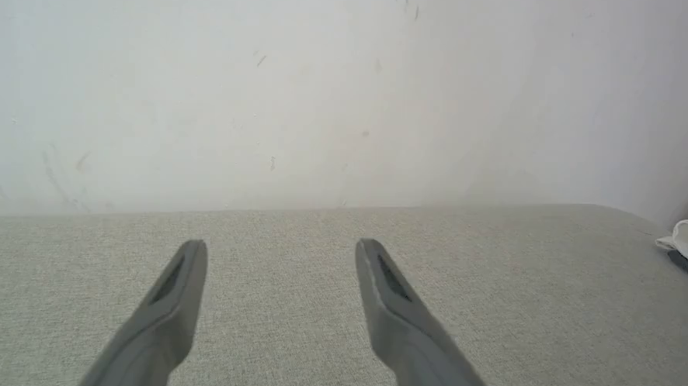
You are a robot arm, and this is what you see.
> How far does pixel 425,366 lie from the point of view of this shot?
About 6.6 centimeters.
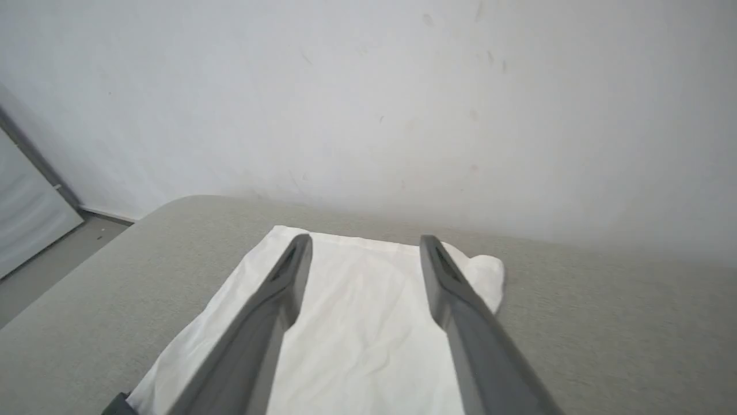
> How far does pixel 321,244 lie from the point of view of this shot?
About 41.1 centimeters.
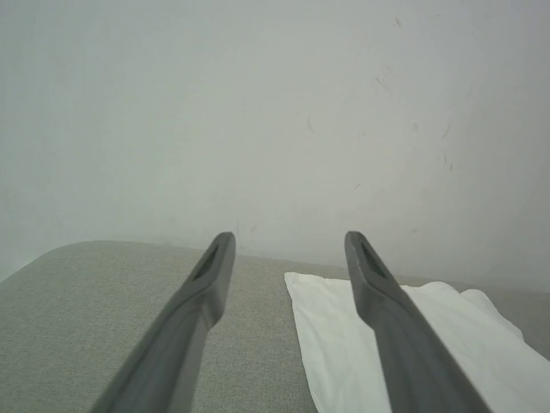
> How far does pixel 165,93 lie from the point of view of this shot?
About 50.3 centimeters.
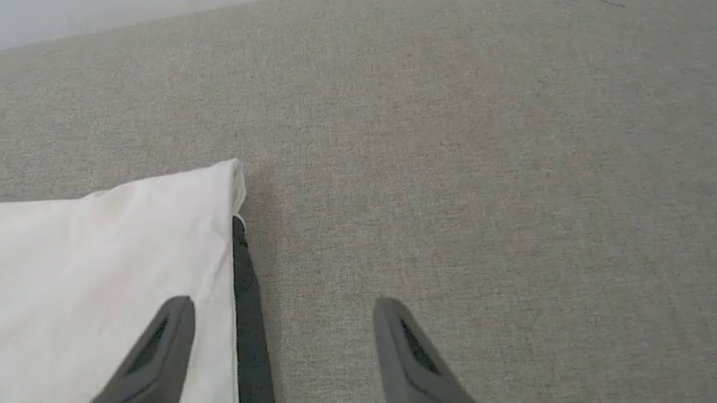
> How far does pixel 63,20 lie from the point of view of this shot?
About 49.8 centimeters.
